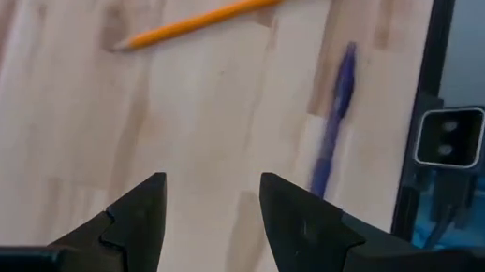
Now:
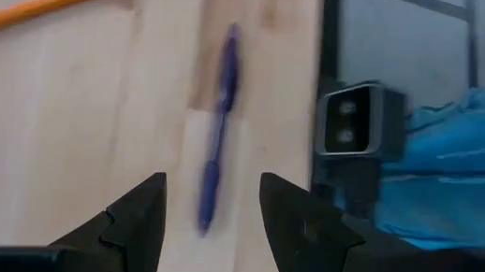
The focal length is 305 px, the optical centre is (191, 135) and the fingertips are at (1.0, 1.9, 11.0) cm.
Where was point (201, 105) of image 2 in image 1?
[318, 111]
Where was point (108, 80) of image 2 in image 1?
[246, 87]
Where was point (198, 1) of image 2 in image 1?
[322, 21]
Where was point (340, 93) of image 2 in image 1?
[443, 111]
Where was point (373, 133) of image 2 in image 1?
[475, 151]
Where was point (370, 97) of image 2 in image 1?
[475, 120]
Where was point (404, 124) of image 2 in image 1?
out of view
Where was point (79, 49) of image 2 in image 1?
[226, 58]
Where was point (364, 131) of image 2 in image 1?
[465, 148]
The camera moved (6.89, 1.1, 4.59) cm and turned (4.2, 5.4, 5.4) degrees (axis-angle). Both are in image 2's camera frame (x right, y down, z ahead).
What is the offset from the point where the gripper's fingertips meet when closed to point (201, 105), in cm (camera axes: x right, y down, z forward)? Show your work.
In image 1: (318, 111)
Lens distortion: small
Without the rotation = (318, 111) rotated by (-4.2, -5.4, -5.4) degrees = (283, 124)
Parallax in x = 283 - 201 = 82 px
Pixels from centre = 283 - 191 = 92 px
Depth = (focal length * move right - pixels from centre * move ahead) / parallax = (305 * 6.89 - 92 * 4.59) / 82 = (2101.45 - 422.28) / 82 = 1679.17 / 82 = 20.5 cm
Right of the camera = (x - centre x) * depth / focal length = (201 - 191) * 20.5 / 305 = 0.7 cm
Down from the camera = (y - centre y) * depth / focal length = (105 - 135) * 20.5 / 305 = -2.0 cm
From the fingertips = (right, down, depth) - fingertips = (0.7, -2.0, 20.5) - (1.0, 1.9, 11.0) = (-0.3, -3.9, 9.5) cm
Between the fingers? no
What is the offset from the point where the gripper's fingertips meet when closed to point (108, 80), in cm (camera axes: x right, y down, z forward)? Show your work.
In image 1: (246, 87)
Lens distortion: small
Without the rotation = (246, 87) rotated by (-4.2, -5.4, -5.4) degrees = (213, 107)
Parallax in x = 213 - 108 = 105 px
Pixels from centre = 213 - 191 = 22 px
Depth = (focal length * move right - pixels from centre * move ahead) / parallax = (305 * 6.89 - 22 * 4.59) / 105 = (2101.45 - 100.98) / 105 = 2000.47 / 105 = 19.1 cm
Right of the camera = (x - centre x) * depth / focal length = (108 - 191) * 19.1 / 305 = -5.2 cm
Down from the camera = (y - centre y) * depth / focal length = (80 - 135) * 19.1 / 305 = -3.4 cm
From the fingertips = (right, down, depth) - fingertips = (-5.2, -3.4, 19.1) - (1.0, 1.9, 11.0) = (-6.2, -5.3, 8.1) cm
Between the fingers? no
